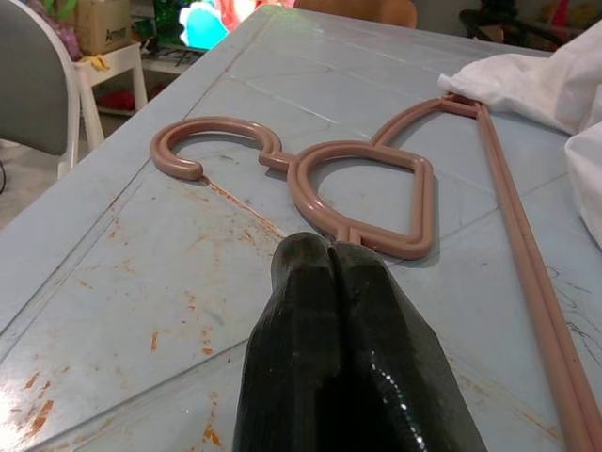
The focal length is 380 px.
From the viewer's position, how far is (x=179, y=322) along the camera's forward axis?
11.3cm

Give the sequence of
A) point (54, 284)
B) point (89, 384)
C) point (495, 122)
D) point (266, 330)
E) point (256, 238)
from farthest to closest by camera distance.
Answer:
1. point (495, 122)
2. point (256, 238)
3. point (54, 284)
4. point (89, 384)
5. point (266, 330)

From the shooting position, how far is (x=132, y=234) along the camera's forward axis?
0.459ft

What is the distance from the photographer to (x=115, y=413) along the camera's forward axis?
9.0 centimetres

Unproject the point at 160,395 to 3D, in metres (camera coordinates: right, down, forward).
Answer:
(-0.036, 0.042, 0.096)

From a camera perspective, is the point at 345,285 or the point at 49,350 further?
the point at 49,350

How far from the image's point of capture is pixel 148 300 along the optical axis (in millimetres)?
118

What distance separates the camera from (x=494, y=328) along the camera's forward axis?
4.71 inches

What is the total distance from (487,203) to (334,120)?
117mm

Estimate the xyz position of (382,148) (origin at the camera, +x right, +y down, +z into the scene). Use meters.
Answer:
(0.041, -0.041, 0.203)

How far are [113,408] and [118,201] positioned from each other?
8.9 cm

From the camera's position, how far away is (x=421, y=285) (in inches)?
5.23

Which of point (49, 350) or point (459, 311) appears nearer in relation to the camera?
point (49, 350)

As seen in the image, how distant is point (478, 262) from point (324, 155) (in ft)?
0.286

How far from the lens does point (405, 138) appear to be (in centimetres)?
25.3

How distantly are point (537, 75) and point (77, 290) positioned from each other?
33.2 cm

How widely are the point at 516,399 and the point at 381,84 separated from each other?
31.3 centimetres

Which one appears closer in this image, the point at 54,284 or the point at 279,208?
the point at 54,284

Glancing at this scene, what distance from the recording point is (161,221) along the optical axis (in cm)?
14.8

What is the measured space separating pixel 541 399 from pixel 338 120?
20.2 cm

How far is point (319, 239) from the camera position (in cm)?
9.3

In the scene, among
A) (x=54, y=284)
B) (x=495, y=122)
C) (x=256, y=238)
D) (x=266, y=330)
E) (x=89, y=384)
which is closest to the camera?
(x=266, y=330)

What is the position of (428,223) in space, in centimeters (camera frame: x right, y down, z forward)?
(5.0, -0.1, 15.5)
